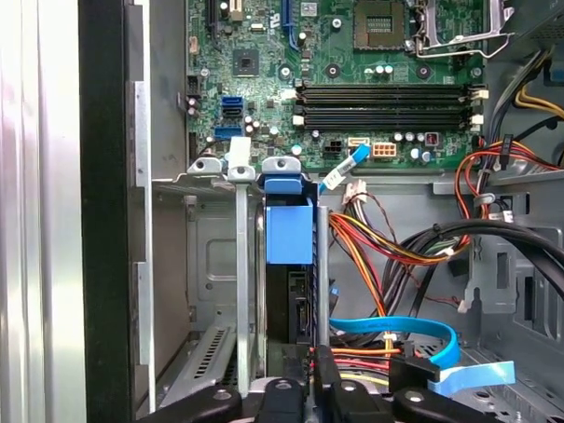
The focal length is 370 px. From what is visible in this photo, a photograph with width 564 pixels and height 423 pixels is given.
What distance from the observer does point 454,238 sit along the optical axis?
0.278 meters

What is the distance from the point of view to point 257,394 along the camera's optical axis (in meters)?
0.115

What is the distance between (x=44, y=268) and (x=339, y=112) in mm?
292

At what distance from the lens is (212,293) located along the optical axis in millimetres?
322

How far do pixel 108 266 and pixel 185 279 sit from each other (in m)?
0.167

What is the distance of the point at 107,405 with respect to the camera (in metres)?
0.151

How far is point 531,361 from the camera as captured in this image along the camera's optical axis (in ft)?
0.821

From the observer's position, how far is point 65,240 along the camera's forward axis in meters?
0.325

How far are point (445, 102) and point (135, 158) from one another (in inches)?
9.97

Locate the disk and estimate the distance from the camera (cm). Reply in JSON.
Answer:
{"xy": [291, 271], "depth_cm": 17.2}

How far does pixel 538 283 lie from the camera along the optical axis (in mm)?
290

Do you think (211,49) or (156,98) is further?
(211,49)

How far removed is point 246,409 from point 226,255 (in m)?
0.220

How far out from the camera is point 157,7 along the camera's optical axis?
24.5 cm

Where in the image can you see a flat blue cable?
(405, 322)

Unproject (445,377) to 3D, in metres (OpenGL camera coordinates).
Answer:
(0.054, -0.055, -0.120)

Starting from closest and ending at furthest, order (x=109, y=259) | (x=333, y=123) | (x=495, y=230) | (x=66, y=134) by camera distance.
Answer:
(x=109, y=259) → (x=495, y=230) → (x=333, y=123) → (x=66, y=134)

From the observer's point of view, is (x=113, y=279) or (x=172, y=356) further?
(x=172, y=356)

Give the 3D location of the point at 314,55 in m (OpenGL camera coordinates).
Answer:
(0.027, 0.130, -0.308)
